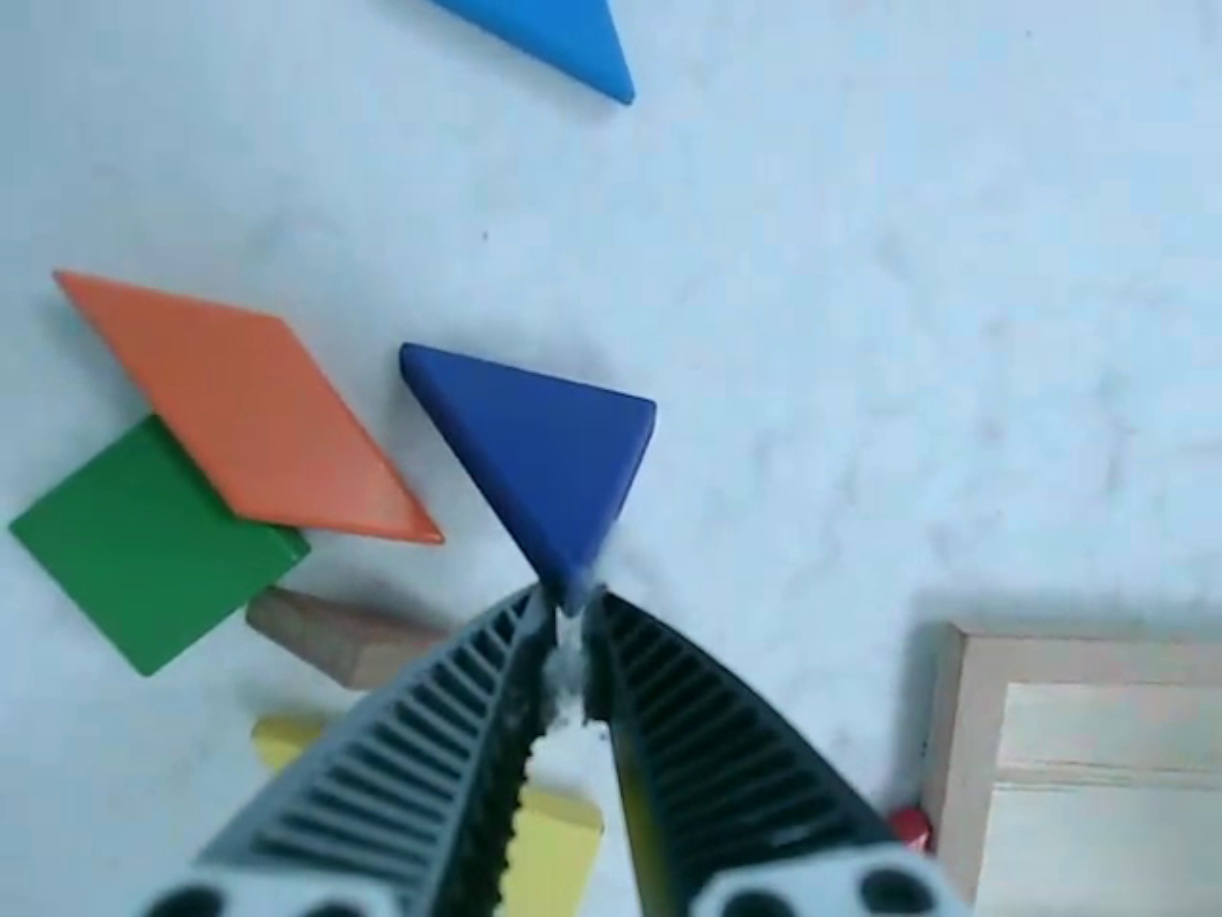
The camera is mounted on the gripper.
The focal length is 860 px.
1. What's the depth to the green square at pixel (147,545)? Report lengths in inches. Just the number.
5.8
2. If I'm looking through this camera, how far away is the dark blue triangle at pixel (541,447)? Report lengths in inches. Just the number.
5.5
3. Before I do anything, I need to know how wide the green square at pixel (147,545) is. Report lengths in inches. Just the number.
1.3
